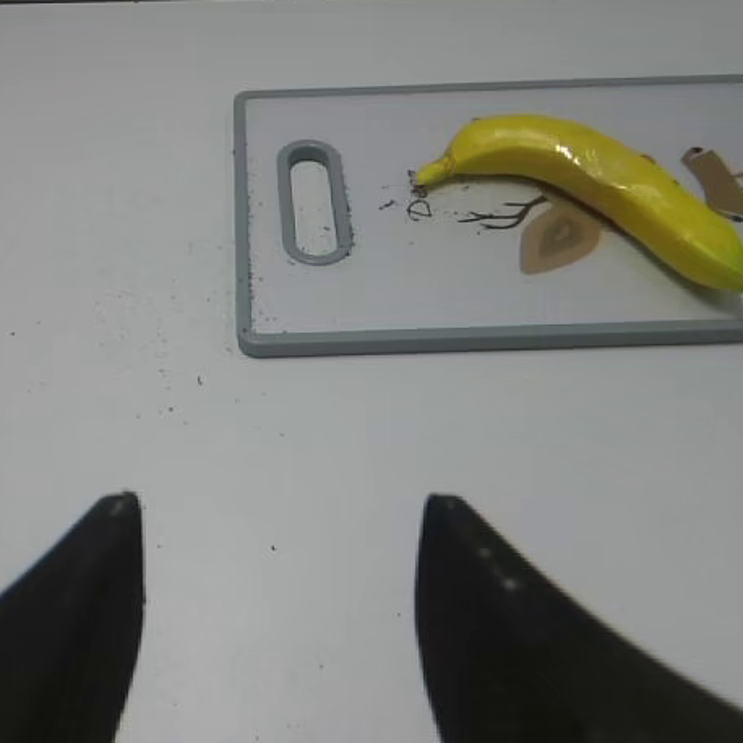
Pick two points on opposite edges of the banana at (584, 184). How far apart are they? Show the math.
Physical size ≈ 16.0 cm
Edge pixels: (453, 140), (740, 238)
Apparent size = sqrt((740 - 453)^2 + (238 - 140)^2) = 303 px
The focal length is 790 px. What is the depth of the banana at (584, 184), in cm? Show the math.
Depth = focal length * physical size / apparent size = 790 * 16.0 / 303 = 41.7 cm
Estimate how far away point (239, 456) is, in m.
0.379
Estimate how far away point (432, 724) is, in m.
0.302
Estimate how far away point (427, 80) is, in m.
0.558
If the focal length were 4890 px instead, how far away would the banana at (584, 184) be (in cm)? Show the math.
Depth = focal length * physical size / apparent size = 4890 * 16.0 / 303 = 258.2 cm
